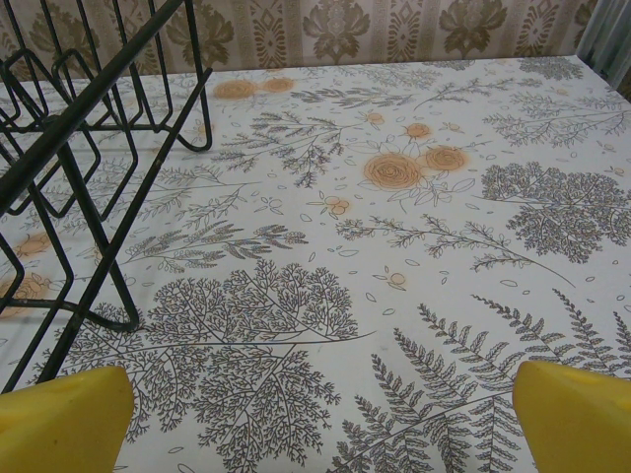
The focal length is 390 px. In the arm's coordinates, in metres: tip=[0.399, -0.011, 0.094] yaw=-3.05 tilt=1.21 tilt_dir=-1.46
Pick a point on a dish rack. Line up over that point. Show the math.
Dish rack: at (93, 93)
Spot straight below the gripper: (330, 467)
Offset right in the image ≈ -0.067 m
Offset up in the image ≈ 0.072 m
Image right, in the arm's axes = (cos(yaw), sin(yaw)) = (cos(-3.05), sin(-3.05)) = (-0.996, -0.091)
Image up, in the arm's axes = (-sin(yaw), cos(yaw)) = (0.091, -0.996)
Move = offset right × image right + offset up × image up = -0.067 × (-0.996, -0.091) + 0.072 × (0.091, -0.996) = (0.073, -0.066) m
Target = tip + move = (0.399, -0.011) + (0.073, -0.066) = (0.472, -0.077) m
Length of the move = √(0.073² + (-0.066)²) = 0.098 m
Lined up to begin with (within 0.02 m)? 0.098 ≥ 0.02, so no
